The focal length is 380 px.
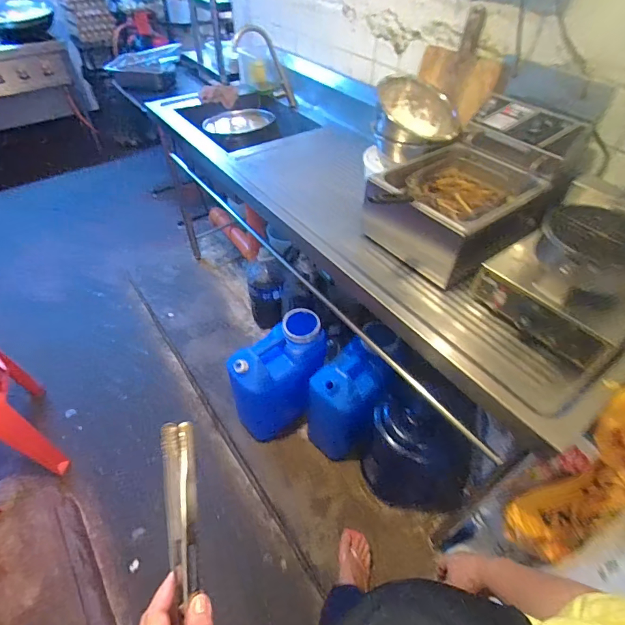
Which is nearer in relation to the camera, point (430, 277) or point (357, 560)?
point (430, 277)

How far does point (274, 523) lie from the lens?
123.7 centimetres

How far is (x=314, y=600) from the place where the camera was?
108.0 centimetres

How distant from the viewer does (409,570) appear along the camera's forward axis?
45.73 inches

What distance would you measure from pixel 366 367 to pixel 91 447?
111.0 centimetres

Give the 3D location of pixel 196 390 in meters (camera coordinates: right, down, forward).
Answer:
(-0.465, 0.312, 1.520)

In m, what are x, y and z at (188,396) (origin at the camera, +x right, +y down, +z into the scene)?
(-0.499, 0.340, 1.534)

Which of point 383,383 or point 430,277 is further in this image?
point 383,383

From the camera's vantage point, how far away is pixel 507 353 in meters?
0.725

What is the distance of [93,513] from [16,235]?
5.514 feet

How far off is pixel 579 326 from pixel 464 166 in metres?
0.503

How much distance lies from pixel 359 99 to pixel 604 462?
4.329ft

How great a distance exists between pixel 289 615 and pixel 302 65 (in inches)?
76.07

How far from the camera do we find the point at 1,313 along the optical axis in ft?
6.659

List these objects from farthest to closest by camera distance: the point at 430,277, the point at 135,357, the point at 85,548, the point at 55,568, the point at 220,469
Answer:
the point at 135,357 > the point at 220,469 > the point at 85,548 > the point at 55,568 > the point at 430,277

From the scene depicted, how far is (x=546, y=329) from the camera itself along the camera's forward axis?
68.4 centimetres

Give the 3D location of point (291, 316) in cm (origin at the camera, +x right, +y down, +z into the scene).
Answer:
(-6.5, 1.4, 119.0)

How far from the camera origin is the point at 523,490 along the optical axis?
0.854 meters

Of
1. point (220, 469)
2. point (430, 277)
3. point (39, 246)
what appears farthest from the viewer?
point (39, 246)

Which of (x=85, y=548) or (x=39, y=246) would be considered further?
(x=39, y=246)

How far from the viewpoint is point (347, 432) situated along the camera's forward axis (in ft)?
4.159

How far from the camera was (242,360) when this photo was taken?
110.6 cm

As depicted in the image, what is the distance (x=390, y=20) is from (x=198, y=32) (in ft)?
4.464
